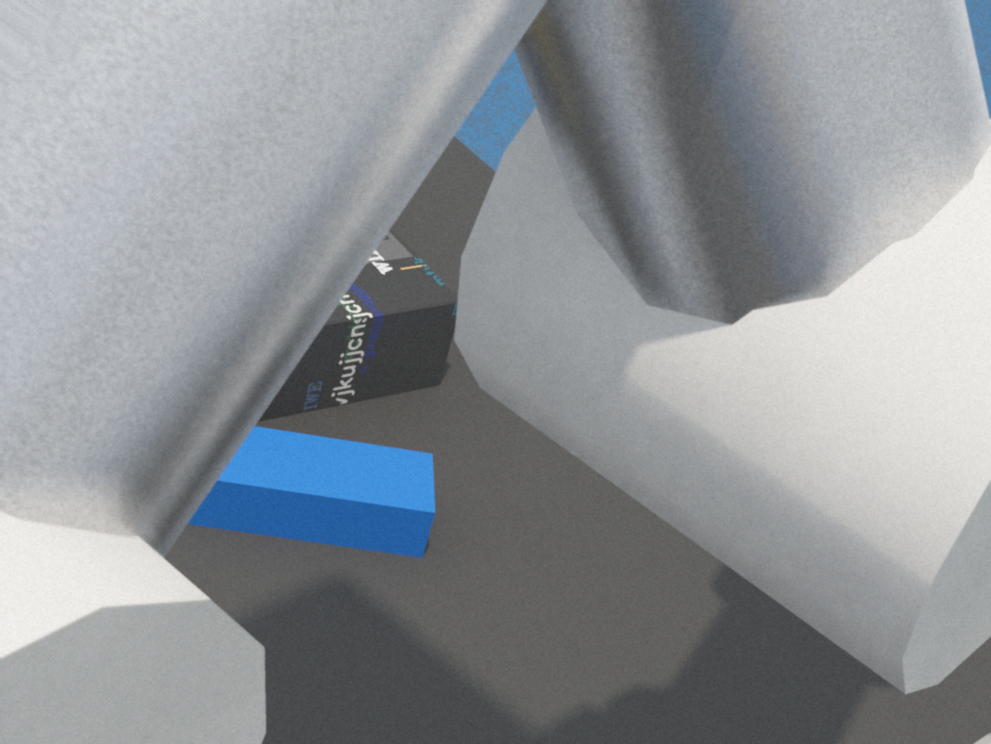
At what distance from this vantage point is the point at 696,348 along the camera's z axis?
0.915ft

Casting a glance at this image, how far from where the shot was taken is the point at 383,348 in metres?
0.63

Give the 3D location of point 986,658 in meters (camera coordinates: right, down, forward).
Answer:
(0.165, 0.096, 0.605)

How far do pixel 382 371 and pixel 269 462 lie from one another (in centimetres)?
8.0

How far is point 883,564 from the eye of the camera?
0.27 meters

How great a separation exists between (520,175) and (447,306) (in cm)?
34.2

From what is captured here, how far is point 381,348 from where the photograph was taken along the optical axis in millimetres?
629

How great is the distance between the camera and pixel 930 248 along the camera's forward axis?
0.27 meters

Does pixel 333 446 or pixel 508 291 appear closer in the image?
pixel 508 291

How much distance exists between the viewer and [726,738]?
54.4 cm

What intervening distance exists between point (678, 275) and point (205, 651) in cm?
9.5

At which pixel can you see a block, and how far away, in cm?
(324, 493), 56.3 cm

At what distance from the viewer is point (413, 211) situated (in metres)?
0.76

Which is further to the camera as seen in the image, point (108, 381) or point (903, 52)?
point (903, 52)

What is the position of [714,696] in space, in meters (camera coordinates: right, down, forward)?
(0.068, 0.100, 0.558)

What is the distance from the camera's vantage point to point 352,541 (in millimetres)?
573

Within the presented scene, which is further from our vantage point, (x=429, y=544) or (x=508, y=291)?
(x=429, y=544)

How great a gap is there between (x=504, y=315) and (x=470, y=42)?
0.09m
